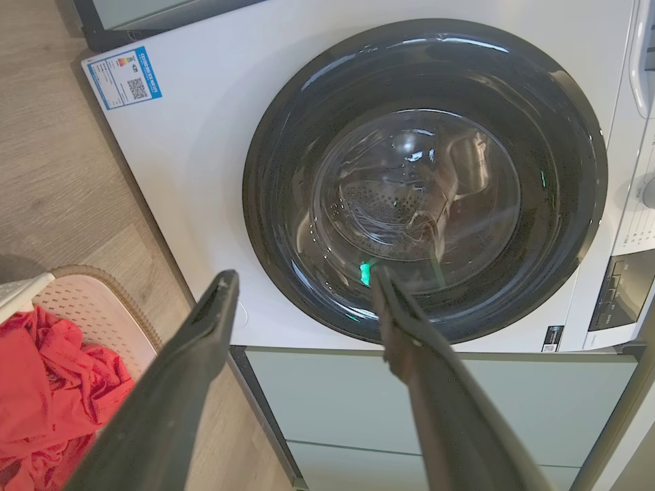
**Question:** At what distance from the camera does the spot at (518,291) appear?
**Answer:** 52.0cm

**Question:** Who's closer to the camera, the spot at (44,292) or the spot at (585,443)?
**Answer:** the spot at (44,292)

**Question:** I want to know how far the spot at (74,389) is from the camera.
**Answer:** 39.2cm

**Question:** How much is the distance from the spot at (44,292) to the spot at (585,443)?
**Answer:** 109.6cm

